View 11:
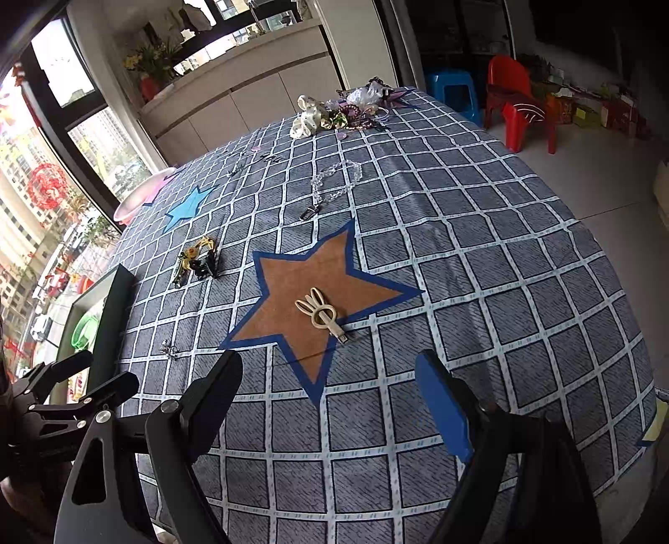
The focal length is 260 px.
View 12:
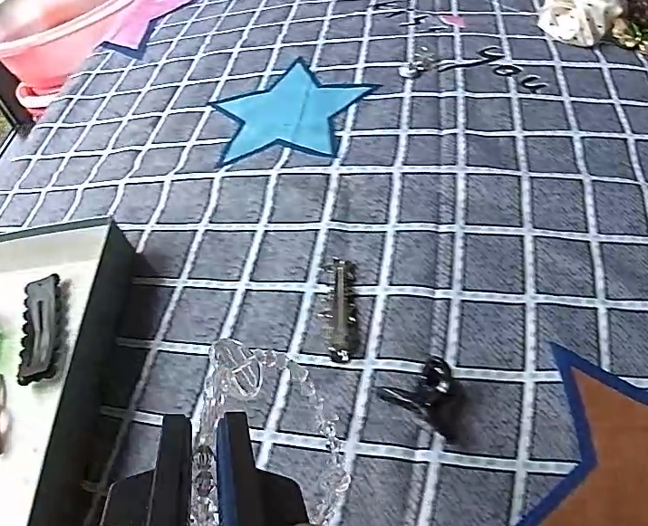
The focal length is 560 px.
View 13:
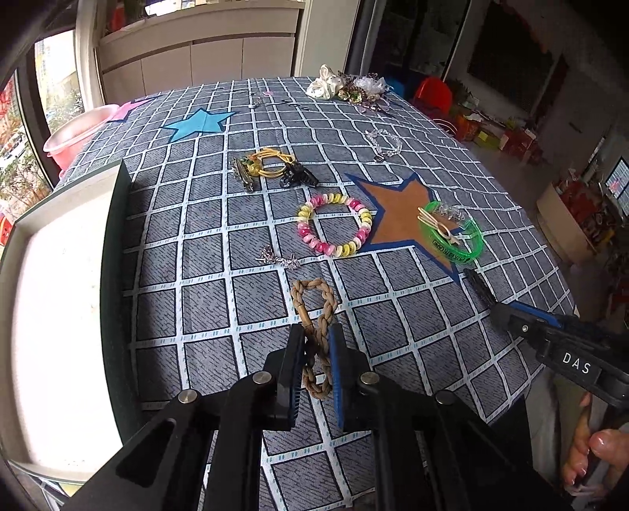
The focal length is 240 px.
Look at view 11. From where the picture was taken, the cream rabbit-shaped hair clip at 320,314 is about 18.6 cm away.
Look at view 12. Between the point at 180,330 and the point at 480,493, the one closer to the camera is the point at 480,493.
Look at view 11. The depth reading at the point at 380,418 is 13.5 cm.
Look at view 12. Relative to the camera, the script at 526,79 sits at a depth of 37.9 cm.
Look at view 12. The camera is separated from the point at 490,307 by 27.1 cm.
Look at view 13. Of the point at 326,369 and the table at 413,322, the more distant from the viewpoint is the table at 413,322.
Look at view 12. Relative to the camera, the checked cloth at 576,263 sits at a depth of 27.6 cm.
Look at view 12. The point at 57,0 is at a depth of 111.4 cm.
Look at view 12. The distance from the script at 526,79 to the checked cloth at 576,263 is 16.9 cm.
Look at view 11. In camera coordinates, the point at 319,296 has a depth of 19.5 cm.
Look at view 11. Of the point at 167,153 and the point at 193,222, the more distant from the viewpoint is the point at 167,153.
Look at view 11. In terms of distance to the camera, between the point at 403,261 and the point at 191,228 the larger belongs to the point at 191,228.
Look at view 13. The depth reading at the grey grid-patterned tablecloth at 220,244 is 18.1 cm.
